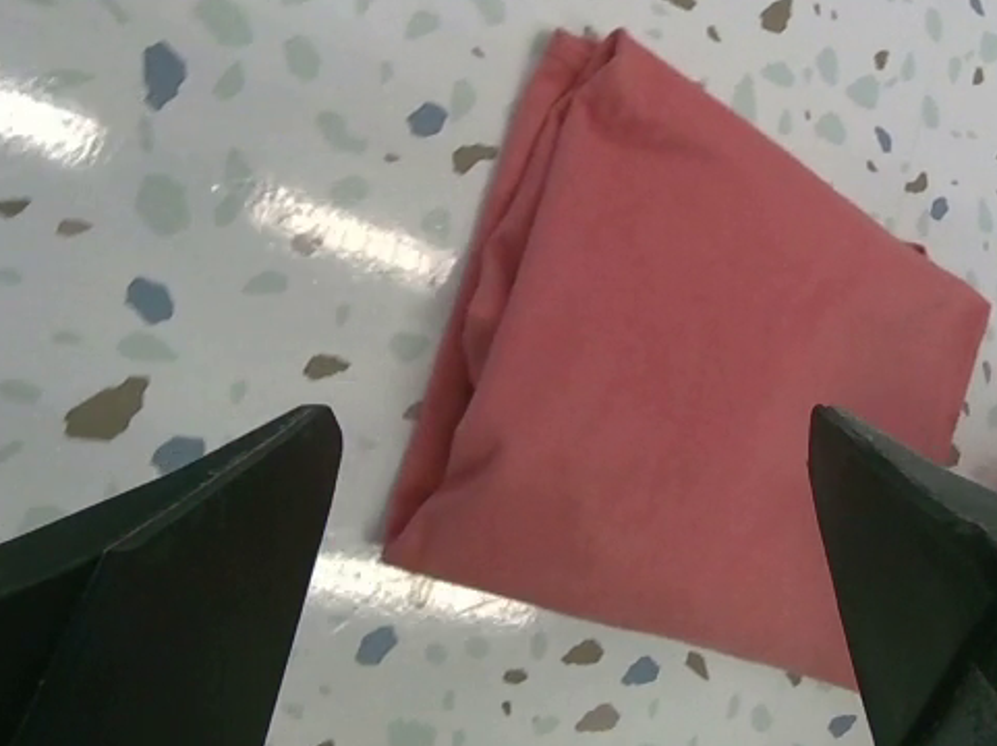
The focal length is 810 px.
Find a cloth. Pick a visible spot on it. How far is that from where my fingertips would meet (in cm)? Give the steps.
Where the fingertips would meet: pixel (569, 424), depth ≈ 14.8 cm
Cloth: pixel (672, 289), depth ≈ 35.0 cm
Ahead = object depth - fingertip depth = 35.0 - 14.8 = 20.2 cm
Right of the fingertips ≈ 3.3 cm
Down from the fingertips ≈ -2.5 cm
Total distance = √(ahead² + right² + down²) = √(20.2² + 3.3² + (-2.5)²) = 20.6 cm
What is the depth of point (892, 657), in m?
0.106
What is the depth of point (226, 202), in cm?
27.0
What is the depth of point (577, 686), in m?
0.337
